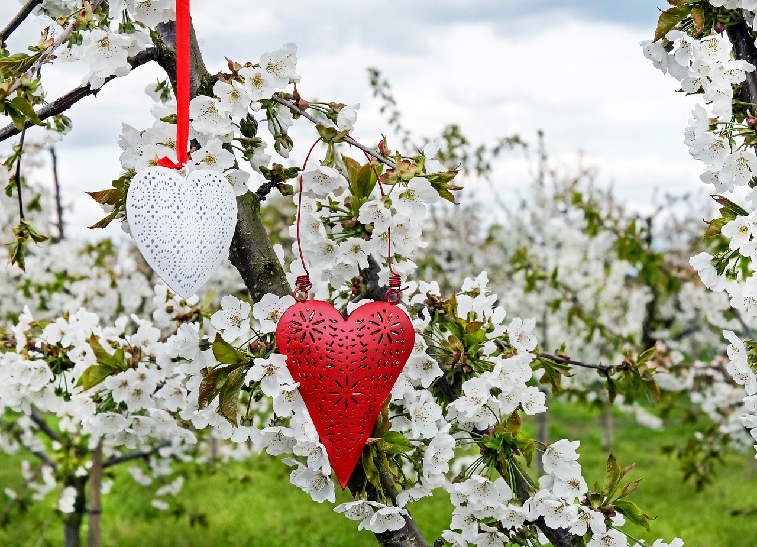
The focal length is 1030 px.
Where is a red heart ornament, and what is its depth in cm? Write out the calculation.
Pixel: (345, 370)
Edge pixels: (335, 308), (343, 488)
Apparent size = sqrt((343 - 335)^2 + (488 - 308)^2) = 180 px
Actual size: about 14.1 cm
Distance from the camera = focal length * actual size / apparent size = 1030 * 14.1 / 180 = 80.7 cm
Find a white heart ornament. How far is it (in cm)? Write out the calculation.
Pixel: (181, 225)
Edge pixels: (165, 167), (196, 291)
Apparent size = sqrt((196 - 165)^2 + (291 - 167)^2) = 128 px
Actual size: about 9.6 cm
Distance from the camera = focal length * actual size / apparent size = 1030 * 9.6 / 128 = 77.2 cm
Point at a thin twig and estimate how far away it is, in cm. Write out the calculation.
Pixel: (345, 139)
Edge pixels: (272, 97), (394, 165)
Apparent size = sqrt((394 - 272)^2 + (165 - 97)^2) = 140 px
Actual size: about 11.0 cm
Distance from the camera = focal length * actual size / apparent size = 1030 * 11.0 / 140 = 80.9 cm
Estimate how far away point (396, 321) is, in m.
0.814
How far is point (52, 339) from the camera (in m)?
1.087
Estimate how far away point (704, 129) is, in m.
0.845
